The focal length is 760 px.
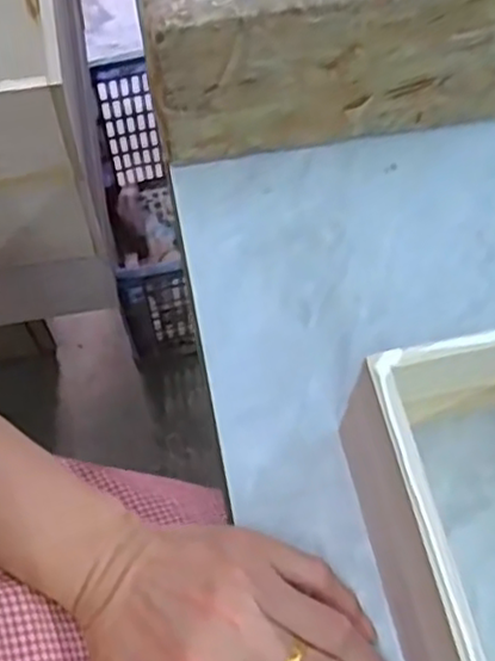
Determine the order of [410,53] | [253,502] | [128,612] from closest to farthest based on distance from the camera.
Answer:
[128,612]
[253,502]
[410,53]

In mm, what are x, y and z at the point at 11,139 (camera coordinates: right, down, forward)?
(-147, -119, 476)

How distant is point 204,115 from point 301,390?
0.515ft

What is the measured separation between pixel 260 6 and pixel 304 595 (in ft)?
0.878

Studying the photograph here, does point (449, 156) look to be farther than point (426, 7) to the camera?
Yes

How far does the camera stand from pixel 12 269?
1.948ft

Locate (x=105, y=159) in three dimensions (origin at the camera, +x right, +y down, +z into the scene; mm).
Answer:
(-224, -267, 1207)

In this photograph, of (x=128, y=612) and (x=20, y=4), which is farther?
(x=20, y=4)

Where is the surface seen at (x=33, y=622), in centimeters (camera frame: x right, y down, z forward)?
(-9.9, 13.6, 33.8)

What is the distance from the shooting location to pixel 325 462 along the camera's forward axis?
0.370 meters

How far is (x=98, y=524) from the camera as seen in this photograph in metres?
0.346

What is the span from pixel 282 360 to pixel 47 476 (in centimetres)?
13.2

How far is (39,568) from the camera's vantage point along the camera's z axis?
1.092ft

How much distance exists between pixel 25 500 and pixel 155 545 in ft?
0.208

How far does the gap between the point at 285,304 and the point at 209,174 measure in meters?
0.095

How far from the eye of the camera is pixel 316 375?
15.41 inches

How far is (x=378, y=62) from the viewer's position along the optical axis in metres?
0.408

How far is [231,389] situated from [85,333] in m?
0.814

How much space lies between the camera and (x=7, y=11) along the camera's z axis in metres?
0.599

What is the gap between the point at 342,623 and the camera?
31.0cm

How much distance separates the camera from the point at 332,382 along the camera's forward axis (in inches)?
15.35

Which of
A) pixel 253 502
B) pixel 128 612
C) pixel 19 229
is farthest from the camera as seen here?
pixel 19 229
